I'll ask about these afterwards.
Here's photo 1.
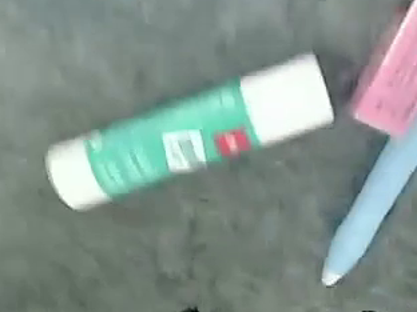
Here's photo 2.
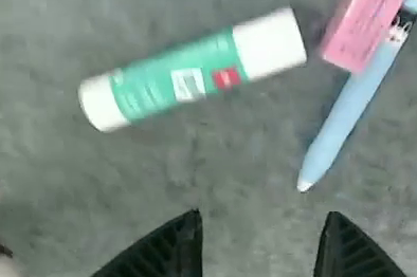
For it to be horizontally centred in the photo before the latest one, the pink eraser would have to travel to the left.
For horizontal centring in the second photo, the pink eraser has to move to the left.
